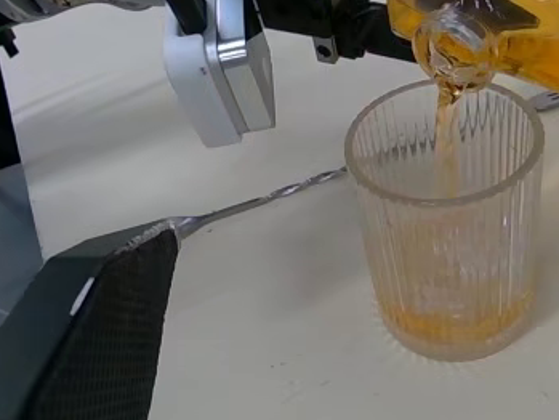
- ribbed tumbler pixel: (x=447, y=215)
